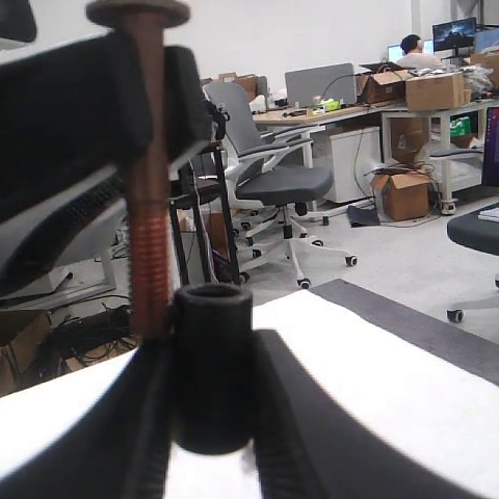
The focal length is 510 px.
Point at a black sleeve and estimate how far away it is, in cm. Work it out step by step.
Pixel: (211, 364)
Opposite edges: (214, 283), (214, 455)
Span in the image = 455 − 283 = 172 px
True span ≈ 3.5 cm
Distance = focal length × true span / span in the image = 510 × 3.5 / 172 = 10.4 cm
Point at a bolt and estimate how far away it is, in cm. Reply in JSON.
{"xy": [150, 218], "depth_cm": 10.3}
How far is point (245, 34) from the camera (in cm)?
448.5
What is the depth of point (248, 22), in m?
4.468
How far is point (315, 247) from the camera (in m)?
2.816
